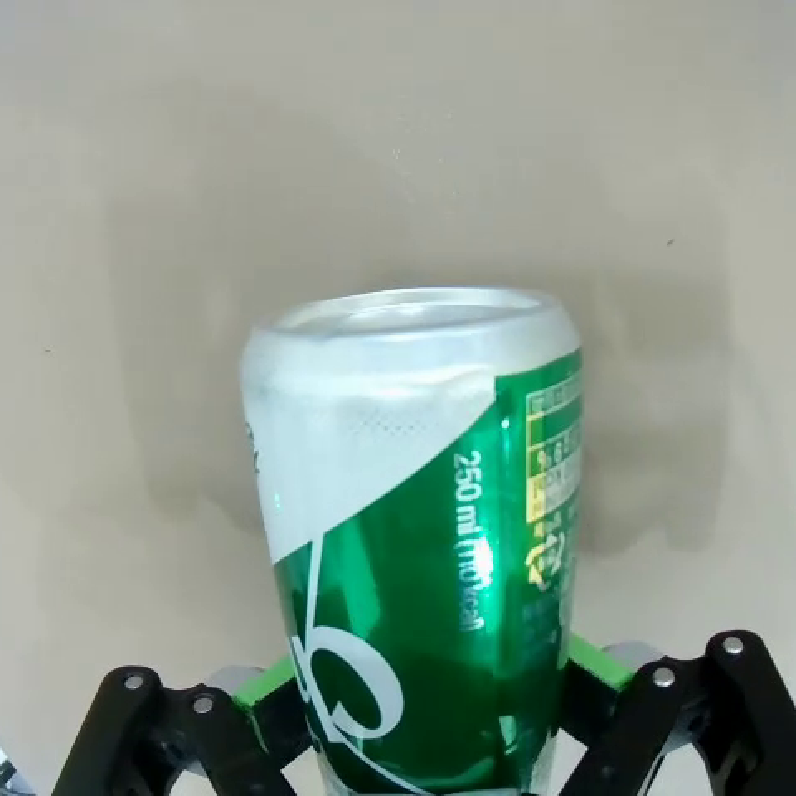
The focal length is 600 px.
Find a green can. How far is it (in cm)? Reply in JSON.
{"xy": [413, 415], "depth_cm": 6.9}
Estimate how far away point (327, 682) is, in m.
0.084
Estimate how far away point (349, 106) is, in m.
0.117
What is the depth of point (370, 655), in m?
0.079
